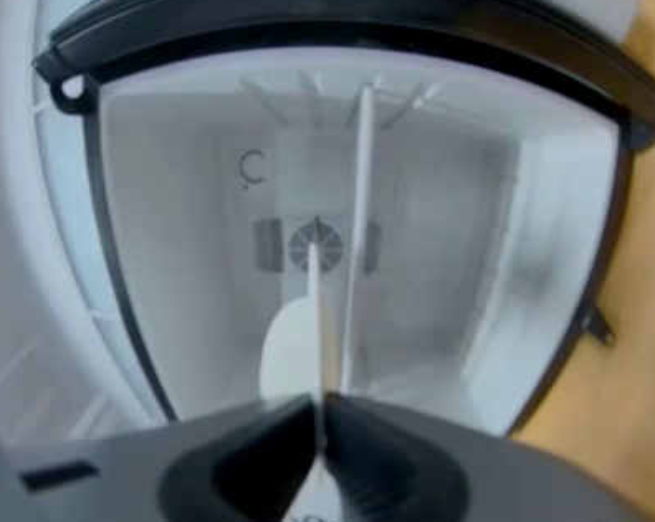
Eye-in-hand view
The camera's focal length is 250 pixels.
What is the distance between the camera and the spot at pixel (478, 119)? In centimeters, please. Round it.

Depth: 19 centimeters.

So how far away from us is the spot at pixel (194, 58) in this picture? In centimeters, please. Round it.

Maybe 12 centimeters.

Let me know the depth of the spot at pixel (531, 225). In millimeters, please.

Maybe 233 millimeters.

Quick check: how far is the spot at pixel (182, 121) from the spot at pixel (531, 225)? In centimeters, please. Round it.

Around 38 centimeters.

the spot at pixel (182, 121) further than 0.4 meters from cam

No.

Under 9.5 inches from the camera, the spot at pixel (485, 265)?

No.

